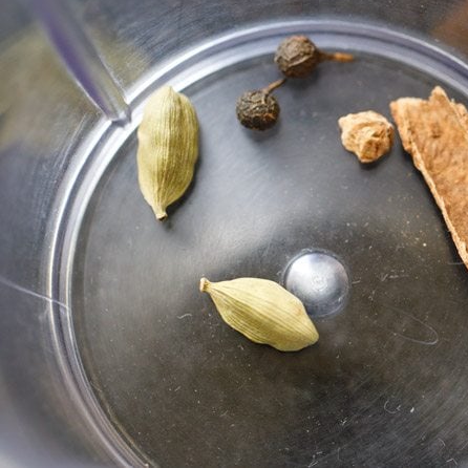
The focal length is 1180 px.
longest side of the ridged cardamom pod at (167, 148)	0.6 inches
